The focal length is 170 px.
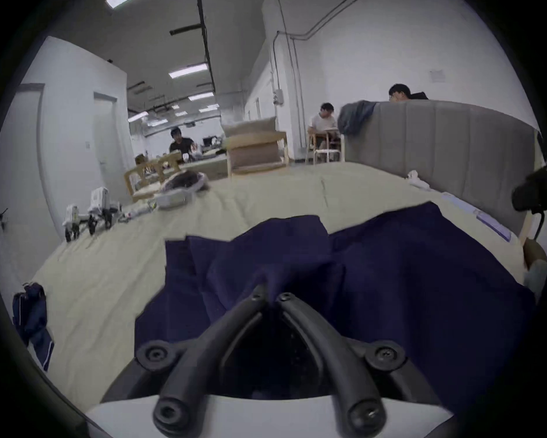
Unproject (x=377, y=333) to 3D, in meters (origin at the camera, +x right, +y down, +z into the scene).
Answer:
(0.103, 0.112, 0.115)

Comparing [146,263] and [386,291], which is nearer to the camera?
[386,291]

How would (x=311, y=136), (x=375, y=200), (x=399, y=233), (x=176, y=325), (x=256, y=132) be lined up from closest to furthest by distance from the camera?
(x=176, y=325)
(x=399, y=233)
(x=375, y=200)
(x=256, y=132)
(x=311, y=136)

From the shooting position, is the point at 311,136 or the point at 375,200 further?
the point at 311,136

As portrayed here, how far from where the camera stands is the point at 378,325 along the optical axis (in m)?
0.12

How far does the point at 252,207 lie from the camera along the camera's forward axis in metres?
0.45

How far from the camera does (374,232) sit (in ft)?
0.85

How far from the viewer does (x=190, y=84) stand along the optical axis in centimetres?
517.7

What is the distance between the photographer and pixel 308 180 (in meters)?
0.64

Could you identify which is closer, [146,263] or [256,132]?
[146,263]

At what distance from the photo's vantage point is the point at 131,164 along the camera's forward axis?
2438 mm

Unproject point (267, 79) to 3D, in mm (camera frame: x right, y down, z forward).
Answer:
(-155, -4049, 3666)

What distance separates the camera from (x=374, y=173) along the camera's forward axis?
699 mm

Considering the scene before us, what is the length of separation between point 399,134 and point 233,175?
127.4 cm

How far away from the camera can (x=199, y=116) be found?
5.97 m

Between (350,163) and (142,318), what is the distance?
1.12m

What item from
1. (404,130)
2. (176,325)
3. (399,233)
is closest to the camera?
(176,325)

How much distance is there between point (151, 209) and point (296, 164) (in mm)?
3436

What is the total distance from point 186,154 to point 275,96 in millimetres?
2519

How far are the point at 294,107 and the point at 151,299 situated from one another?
3.92m

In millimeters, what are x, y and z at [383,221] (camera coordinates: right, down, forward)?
(216, 5, 279)

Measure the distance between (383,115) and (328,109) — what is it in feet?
7.66

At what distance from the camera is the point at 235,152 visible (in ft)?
4.06
